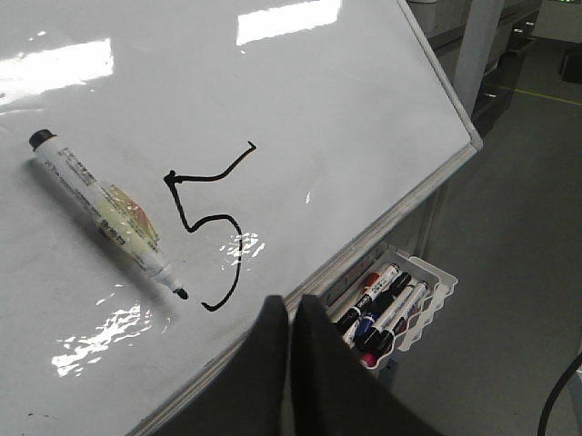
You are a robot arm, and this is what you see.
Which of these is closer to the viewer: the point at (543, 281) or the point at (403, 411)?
point at (403, 411)
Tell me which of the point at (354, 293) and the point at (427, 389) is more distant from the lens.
point at (427, 389)
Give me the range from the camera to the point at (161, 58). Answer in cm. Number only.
34.6
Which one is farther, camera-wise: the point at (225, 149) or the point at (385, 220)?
point at (385, 220)
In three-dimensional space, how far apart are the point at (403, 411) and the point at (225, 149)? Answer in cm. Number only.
31.1
